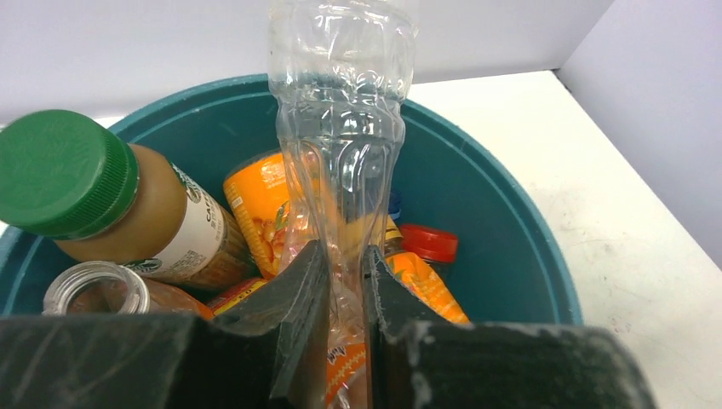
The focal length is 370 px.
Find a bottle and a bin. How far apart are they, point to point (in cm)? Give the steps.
Bottle: pixel (96, 193), depth ≈ 11.1 cm
Bin: pixel (209, 125), depth ≈ 21.1 cm
Offset across the image ≈ 4.4 cm
Depth offset = 21.1 - 11.1 = 10.0 cm
Total distance = √(offset across the image² + depth offset²) = √(4.4² + 10.0²) = 10.9 cm
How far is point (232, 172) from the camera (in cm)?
23.0
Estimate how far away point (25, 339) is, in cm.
3.2
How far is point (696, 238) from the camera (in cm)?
64.4
